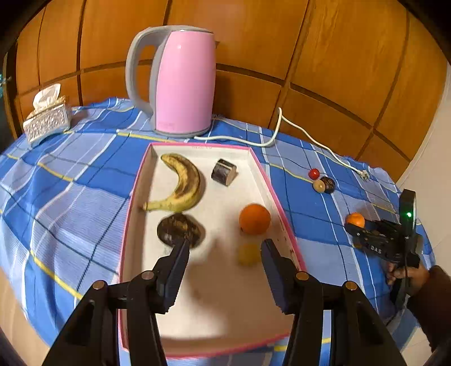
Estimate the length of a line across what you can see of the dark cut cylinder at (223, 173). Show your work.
Real size ~ 3.5 cm
Endpoints: (219, 183), (229, 162)
Size in pixels = sqrt((229 - 219)**2 + (183 - 162)**2) = 23 px
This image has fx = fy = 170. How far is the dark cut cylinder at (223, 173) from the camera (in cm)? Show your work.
Distance from the camera = focal length * real size / size in pixels = 170 * 3.5 / 23 = 25.9 cm
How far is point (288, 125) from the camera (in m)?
0.498
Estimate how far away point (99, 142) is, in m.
0.304
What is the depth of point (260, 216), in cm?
20.0
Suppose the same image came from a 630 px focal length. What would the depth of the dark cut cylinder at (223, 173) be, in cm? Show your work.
Distance from the camera = focal length * real size / size in pixels = 630 * 3.5 / 23 = 95.9 cm
